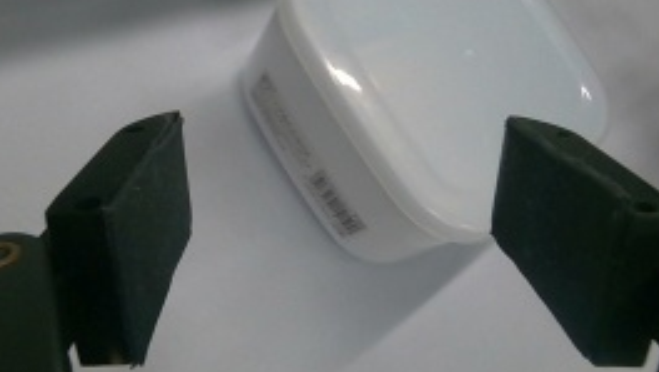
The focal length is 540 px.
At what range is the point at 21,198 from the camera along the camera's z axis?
0.170 metres

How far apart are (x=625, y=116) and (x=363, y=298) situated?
0.235 metres

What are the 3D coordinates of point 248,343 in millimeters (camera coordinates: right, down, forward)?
(-28, 54, 188)

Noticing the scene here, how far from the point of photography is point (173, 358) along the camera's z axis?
0.175 m

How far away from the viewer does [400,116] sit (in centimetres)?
17.0

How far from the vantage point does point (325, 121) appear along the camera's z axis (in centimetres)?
17.6

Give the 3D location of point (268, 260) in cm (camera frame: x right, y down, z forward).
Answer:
(-2.3, 2.8, 20.2)

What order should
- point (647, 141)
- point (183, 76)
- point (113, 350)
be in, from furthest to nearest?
point (647, 141), point (183, 76), point (113, 350)

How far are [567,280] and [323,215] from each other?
4.83 inches

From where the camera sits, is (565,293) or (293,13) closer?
(565,293)

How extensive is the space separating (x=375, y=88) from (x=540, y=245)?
8.5 cm

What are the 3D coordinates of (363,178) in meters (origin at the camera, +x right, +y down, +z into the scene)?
(0.011, -0.003, 0.176)

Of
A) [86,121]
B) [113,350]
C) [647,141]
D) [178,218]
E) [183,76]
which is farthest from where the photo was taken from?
[647,141]

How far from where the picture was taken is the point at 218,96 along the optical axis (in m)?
0.218

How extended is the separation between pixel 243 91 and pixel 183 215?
0.129 metres

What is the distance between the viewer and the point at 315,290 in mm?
207

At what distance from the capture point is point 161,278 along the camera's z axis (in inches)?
3.42

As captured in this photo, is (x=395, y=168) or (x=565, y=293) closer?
(x=565, y=293)

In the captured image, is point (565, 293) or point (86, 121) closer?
point (565, 293)

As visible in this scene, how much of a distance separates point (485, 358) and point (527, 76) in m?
0.117

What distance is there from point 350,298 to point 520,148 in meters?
0.124

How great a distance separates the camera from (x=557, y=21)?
0.231 meters

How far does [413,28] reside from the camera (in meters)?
0.187
